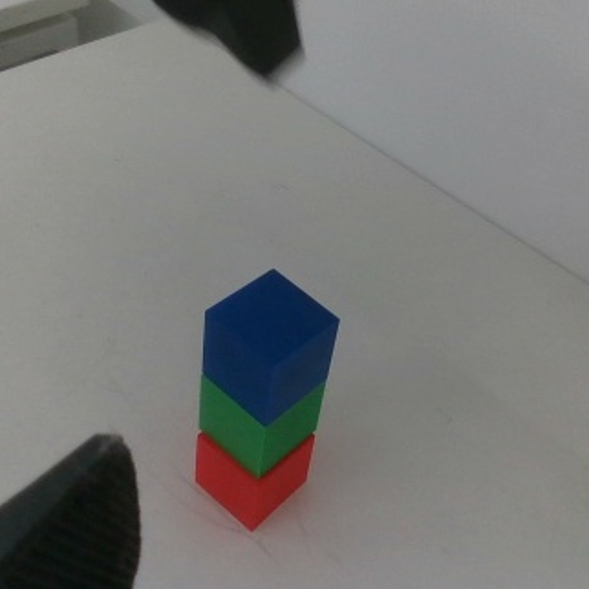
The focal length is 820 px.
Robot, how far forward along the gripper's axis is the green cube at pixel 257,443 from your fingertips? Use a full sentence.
The approach-axis offset between the TCP and the green cube at pixel 257,443 is 284mm.

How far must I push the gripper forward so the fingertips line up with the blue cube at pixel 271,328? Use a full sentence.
Depth-wise, along the approach, the blue cube at pixel 271,328 lies in front of the fingers by 280mm.

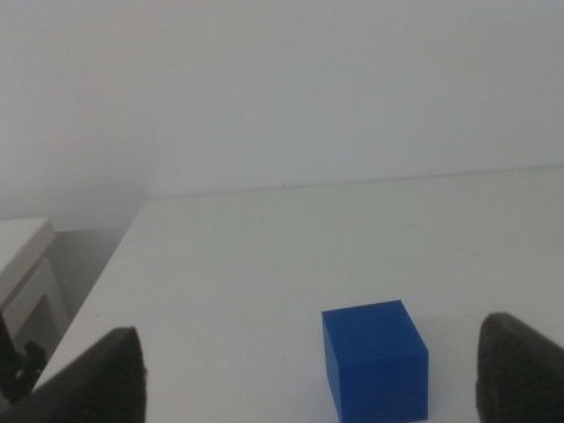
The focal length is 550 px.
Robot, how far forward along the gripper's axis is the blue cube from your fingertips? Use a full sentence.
The approach-axis offset between the TCP and the blue cube is 153mm.

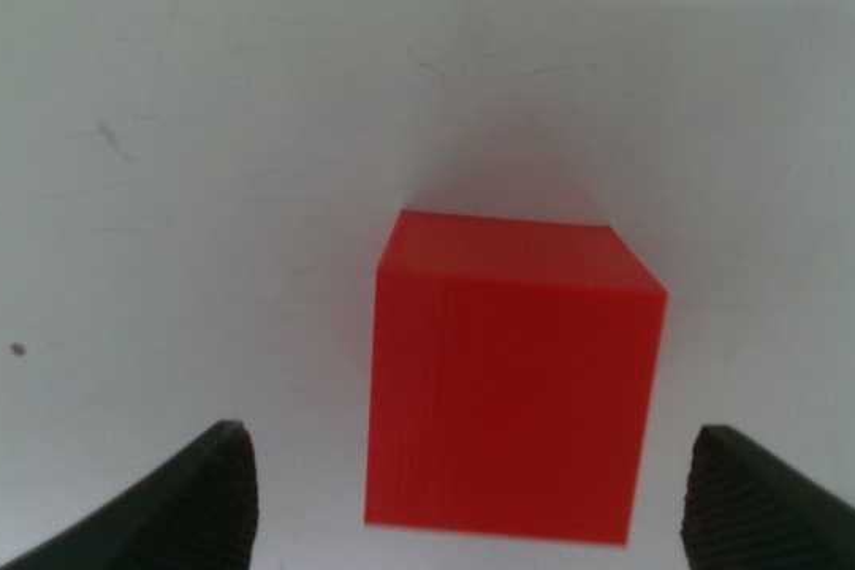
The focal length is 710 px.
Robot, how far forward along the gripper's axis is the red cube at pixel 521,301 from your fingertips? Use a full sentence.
The approach-axis offset between the TCP and the red cube is 9mm.

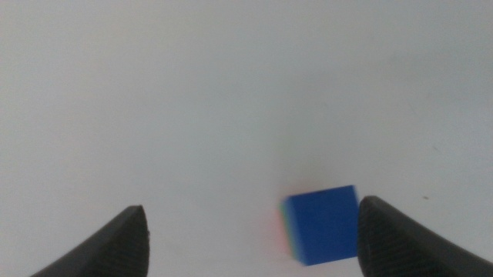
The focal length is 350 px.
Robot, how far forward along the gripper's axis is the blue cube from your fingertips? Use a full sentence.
The approach-axis offset between the TCP and the blue cube is 183mm.

